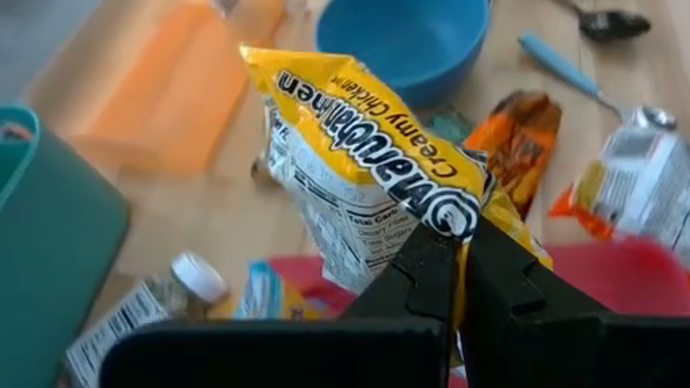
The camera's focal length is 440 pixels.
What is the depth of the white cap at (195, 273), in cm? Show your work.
Real size ~ 4.5 cm
Edge pixels: (175, 256), (221, 296)
Size in pixels = sqrt((221 - 175)**2 + (296 - 256)**2) = 61 px
Distance = focal length * real size / size in pixels = 440 * 4.5 / 61 = 32.5 cm
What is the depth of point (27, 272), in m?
0.30
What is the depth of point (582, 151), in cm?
35.4
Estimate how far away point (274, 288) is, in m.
0.23
